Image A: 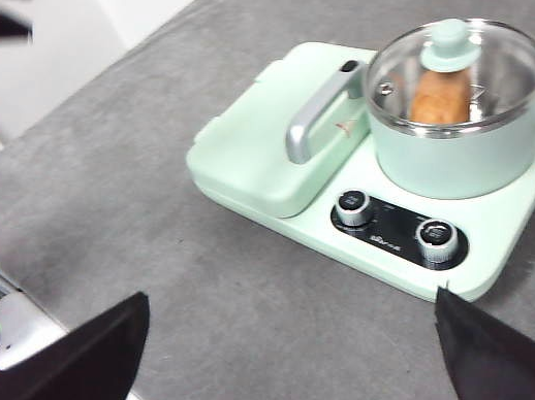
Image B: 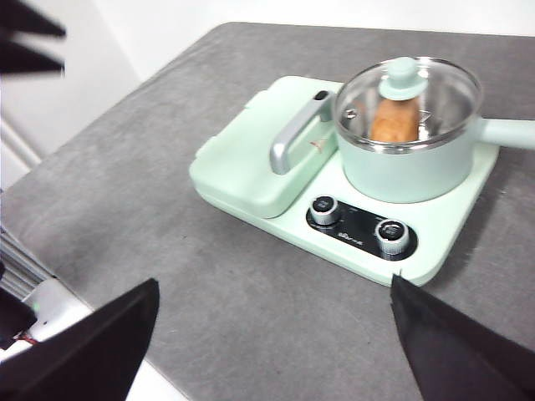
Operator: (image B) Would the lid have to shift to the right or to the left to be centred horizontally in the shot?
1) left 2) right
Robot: 1
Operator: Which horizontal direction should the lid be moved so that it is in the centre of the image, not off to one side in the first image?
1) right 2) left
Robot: 2
